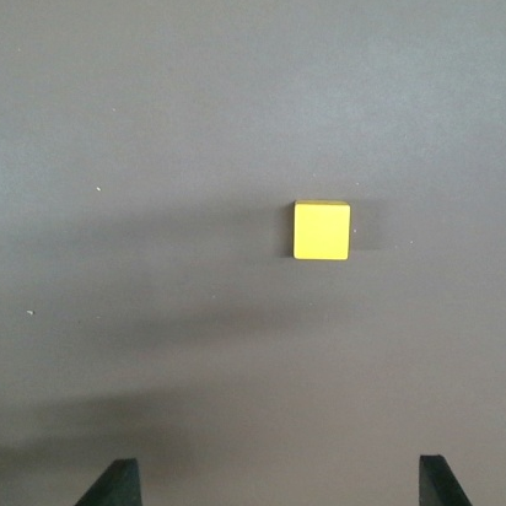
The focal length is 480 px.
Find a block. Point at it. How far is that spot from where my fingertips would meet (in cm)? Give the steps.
Where the fingertips would meet: at (280, 464), depth ≈ 16.4 cm
Block: at (321, 219), depth ≈ 43.2 cm
Forward = object depth − fingertip depth = 43.2 − 16.4 = 26.8 cm
Right of the fingertips ≈ 2.0 cm
Down from the fingertips ≈ -12.6 cm
Straight-line distance = √(forward² + right² + down²) = √(26.8² + 2.0² + (-12.6)²) = 29.7 cm
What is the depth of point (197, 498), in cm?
56.3
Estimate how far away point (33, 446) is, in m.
0.54
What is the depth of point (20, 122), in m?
0.45
